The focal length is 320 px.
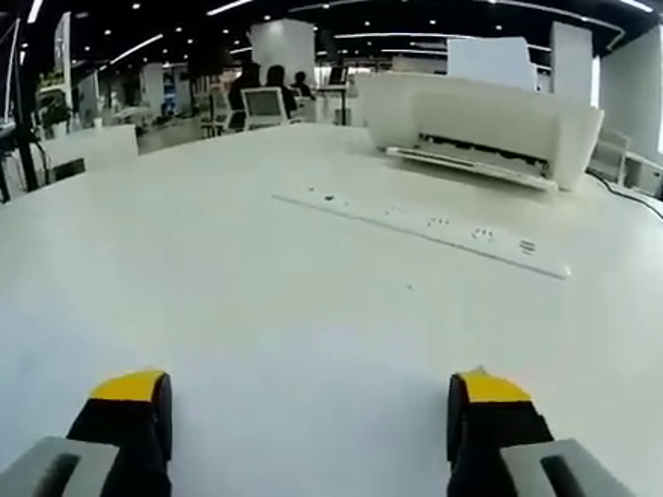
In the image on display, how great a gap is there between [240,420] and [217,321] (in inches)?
2.52

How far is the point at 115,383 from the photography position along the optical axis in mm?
82

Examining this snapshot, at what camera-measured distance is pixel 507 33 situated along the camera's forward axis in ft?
13.500

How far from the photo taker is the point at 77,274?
7.29 inches

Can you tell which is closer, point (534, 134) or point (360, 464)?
point (360, 464)

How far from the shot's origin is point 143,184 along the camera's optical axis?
38.6 centimetres

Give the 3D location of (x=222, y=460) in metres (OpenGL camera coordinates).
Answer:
(-0.038, -0.077, -0.091)

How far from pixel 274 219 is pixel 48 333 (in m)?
0.207

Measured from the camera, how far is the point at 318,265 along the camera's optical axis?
0.212 m

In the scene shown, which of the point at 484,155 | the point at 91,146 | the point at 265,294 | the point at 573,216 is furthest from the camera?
the point at 91,146

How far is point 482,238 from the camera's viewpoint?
249mm

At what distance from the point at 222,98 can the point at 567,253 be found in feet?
12.720

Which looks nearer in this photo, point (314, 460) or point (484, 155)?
point (314, 460)

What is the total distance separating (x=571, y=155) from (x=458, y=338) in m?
0.413

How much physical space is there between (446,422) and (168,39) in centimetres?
583.3

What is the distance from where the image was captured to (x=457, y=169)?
17.96 inches

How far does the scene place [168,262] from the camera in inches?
8.23

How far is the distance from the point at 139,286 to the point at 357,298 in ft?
0.463

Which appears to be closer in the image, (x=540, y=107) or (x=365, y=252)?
(x=365, y=252)

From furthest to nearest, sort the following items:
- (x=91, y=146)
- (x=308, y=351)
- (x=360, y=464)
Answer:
(x=91, y=146) → (x=308, y=351) → (x=360, y=464)

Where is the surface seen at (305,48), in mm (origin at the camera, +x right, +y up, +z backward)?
(-408, 3480, -4749)

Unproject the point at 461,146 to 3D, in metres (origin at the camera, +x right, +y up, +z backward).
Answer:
(0.235, 0.178, -0.513)

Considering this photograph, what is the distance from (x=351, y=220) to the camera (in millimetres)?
278
